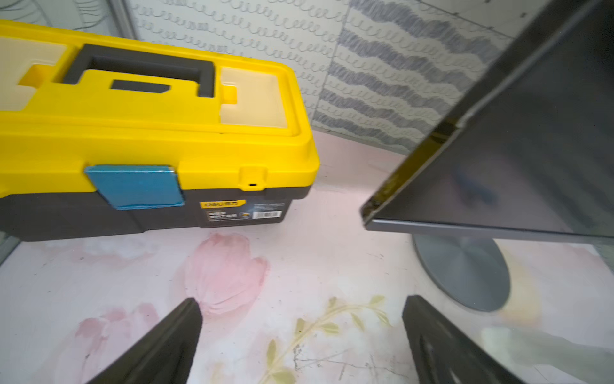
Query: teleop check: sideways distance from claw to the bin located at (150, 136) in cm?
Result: 12.8 to the left
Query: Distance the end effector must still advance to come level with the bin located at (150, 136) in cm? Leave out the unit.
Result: 11.7
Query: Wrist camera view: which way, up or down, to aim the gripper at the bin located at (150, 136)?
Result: up
